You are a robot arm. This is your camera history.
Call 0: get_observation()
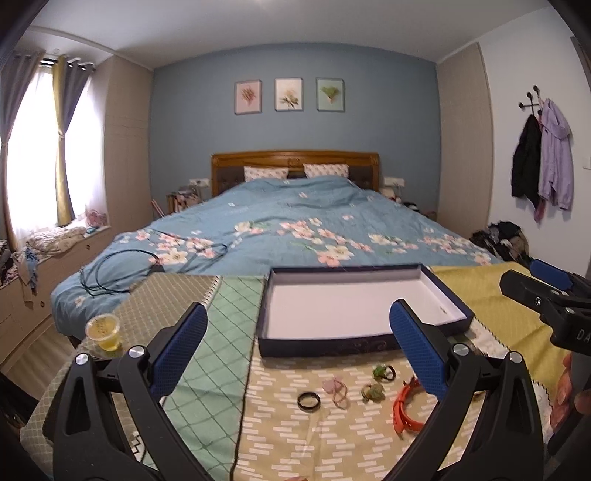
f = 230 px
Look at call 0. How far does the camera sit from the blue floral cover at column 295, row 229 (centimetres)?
Approximately 85.4cm.

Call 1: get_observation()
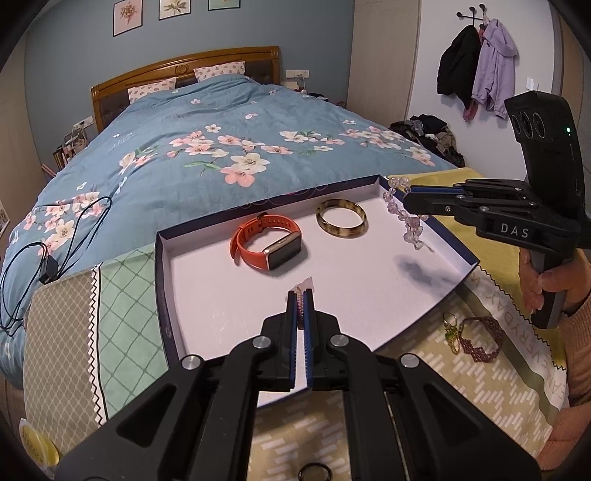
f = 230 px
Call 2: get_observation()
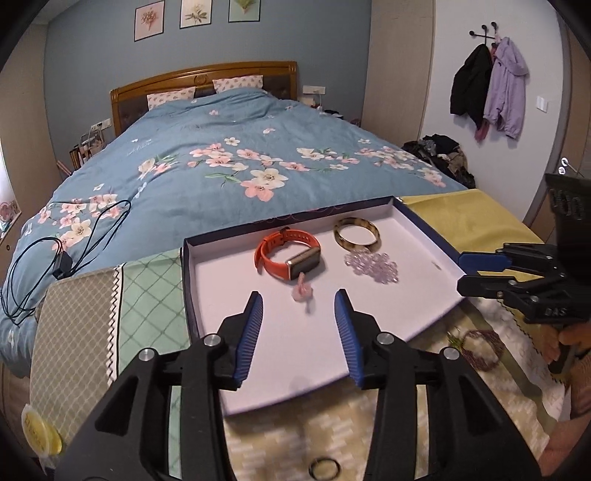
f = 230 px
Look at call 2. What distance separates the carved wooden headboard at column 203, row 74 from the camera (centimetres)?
Approximately 150.2cm.

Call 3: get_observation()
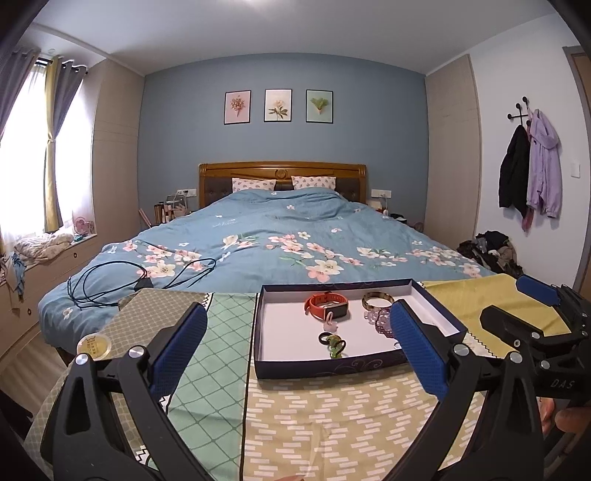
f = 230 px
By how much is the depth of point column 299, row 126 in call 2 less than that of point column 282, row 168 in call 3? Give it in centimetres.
121.0cm.

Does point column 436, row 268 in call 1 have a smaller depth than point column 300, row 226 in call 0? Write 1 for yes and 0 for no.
1

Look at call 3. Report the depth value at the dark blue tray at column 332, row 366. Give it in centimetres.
Approximately 22.7cm.

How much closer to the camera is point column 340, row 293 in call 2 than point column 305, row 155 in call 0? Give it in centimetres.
214.6cm.

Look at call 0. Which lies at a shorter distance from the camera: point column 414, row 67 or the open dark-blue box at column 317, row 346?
The open dark-blue box at column 317, row 346.

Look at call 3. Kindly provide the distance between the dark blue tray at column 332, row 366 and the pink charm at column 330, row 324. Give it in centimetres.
Approximately 9.3cm.

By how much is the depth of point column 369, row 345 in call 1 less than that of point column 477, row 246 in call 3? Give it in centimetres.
122.0cm.

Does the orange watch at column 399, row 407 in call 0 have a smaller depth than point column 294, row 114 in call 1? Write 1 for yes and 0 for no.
1

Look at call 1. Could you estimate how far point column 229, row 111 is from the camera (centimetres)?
Approximately 103.6cm.

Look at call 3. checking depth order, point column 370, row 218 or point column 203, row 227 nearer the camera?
Point column 203, row 227.

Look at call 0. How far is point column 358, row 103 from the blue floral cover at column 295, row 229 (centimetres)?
Approximately 203.9cm.

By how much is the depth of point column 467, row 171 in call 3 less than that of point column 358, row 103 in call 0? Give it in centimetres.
42.1cm.

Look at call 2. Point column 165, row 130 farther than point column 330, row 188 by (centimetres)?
Approximately 43.7cm.

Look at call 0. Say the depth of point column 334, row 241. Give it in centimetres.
Approximately 80.1cm.

